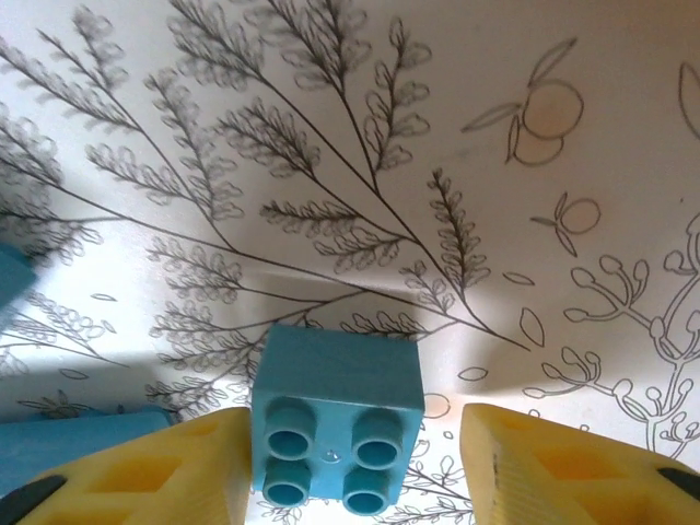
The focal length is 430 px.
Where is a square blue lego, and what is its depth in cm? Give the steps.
Location: (339, 405)
Endpoints: (253, 412), (418, 430)
Size in pixels = sqrt((418 - 253)**2 + (430 - 412)**2) = 166 px
True size ~ 3.1 cm
Distance = focal length * true size / size in pixels = 430 * 3.1 / 166 = 8.0 cm
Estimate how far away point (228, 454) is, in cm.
7.6
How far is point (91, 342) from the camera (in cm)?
9.7
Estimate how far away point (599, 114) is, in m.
0.07
